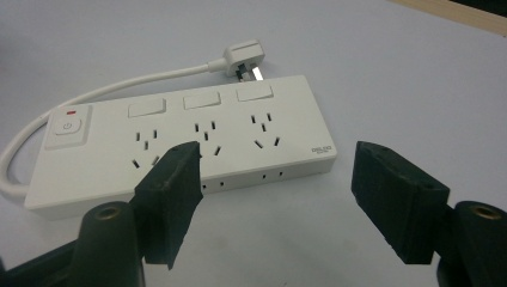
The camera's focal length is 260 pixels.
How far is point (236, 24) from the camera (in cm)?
31.0
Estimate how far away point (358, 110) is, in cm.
24.0
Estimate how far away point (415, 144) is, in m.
0.221
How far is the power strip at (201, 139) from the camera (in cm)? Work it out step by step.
Actual size ≈ 21.0 cm
Endpoints: (34, 167), (322, 119)
Size in the image = √((322 − 34)² + (167 − 119)²) = 292 px
Distance from the camera = focal length × actual size ÷ size in the image = 260 × 21.0 ÷ 292 = 18.7 cm
